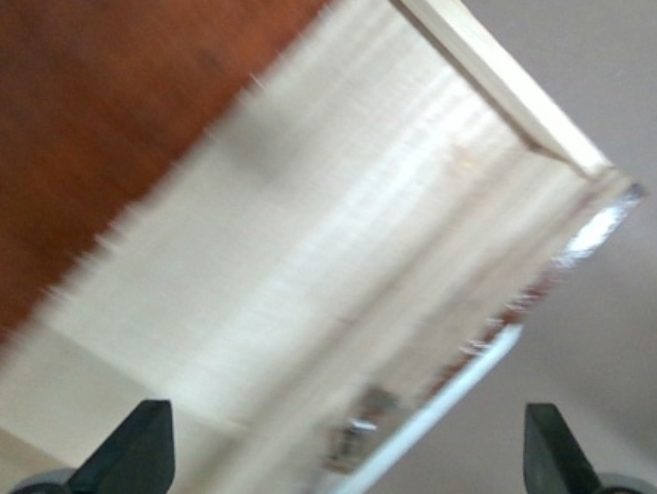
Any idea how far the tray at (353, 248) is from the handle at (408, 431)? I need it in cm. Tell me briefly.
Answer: Looks like 9.5 centimetres.
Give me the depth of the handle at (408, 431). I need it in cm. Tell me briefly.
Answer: 27.1 centimetres or so.
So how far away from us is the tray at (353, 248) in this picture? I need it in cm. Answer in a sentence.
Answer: I'd say 31.3 centimetres.
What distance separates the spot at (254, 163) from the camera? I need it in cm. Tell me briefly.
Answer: 29.6 centimetres or so.
